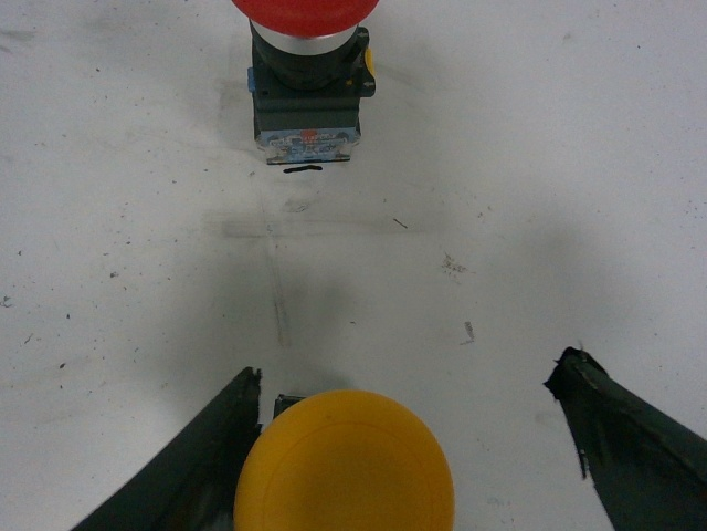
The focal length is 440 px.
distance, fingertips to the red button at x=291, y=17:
8.3 centimetres
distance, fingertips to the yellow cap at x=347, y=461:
3.0 centimetres
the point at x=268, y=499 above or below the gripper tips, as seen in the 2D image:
below
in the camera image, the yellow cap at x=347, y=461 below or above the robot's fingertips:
below
